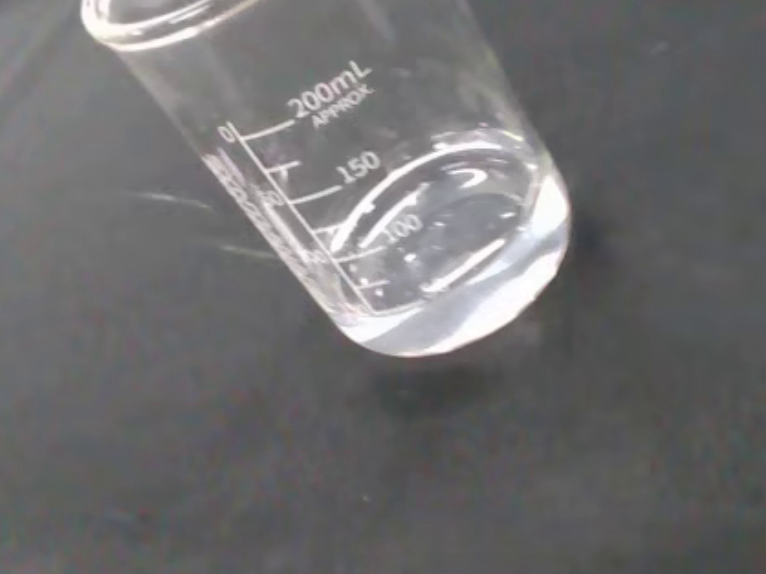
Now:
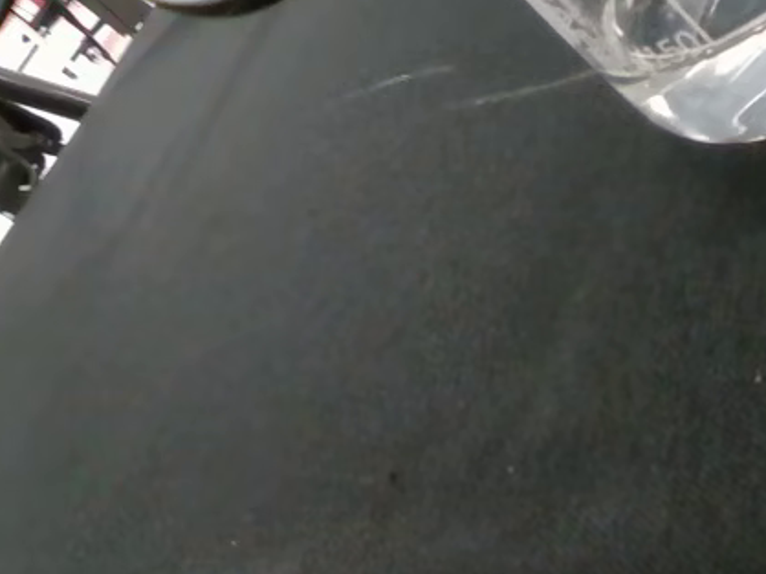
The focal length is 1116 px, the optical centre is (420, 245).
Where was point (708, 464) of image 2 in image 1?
[334, 543]
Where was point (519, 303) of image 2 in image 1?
[240, 417]
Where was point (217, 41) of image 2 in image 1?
out of view
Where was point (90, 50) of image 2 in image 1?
out of view
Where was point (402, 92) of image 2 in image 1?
[164, 211]
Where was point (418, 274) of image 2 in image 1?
[169, 373]
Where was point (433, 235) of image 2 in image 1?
[182, 346]
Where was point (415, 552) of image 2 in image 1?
[155, 569]
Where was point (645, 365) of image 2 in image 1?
[310, 479]
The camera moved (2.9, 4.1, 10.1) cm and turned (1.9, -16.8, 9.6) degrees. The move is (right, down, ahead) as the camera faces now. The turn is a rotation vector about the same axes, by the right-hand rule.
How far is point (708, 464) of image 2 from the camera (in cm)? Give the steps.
In image 1: (334, 543)
Lens distortion: small
Corrected for the turn = (334, 543) rotated by (-1.9, 16.8, -9.6) degrees = (721, 574)
Parallax in y = 574 − 464 = 110 px
Pixels from centre = 574 − 245 = 329 px
Depth = (focal length × move down − pixels from centre × move ahead) ÷ parallax = (1116 × 4.1 − 329 × 10.1) ÷ 110 = (4575.6 − 3322.9) ÷ 110 = 1252.7 ÷ 110 = 11.4 cm
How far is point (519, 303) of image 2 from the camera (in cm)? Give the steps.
In image 1: (240, 417)
Lens distortion: small
Corrected for the turn = (240, 417) rotated by (-1.9, 16.8, -9.6) degrees = (603, 455)
Parallax in y = 455 − 303 = 152 px
Pixels from centre = 455 − 245 = 210 px
Depth = (focal length × move down − pixels from centre × move ahead) ÷ parallax = (1116 × 4.1 − 210 × 10.1) ÷ 152 = (4575.6 − 2121) ÷ 152 = 2454.6 ÷ 152 = 16.1 cm
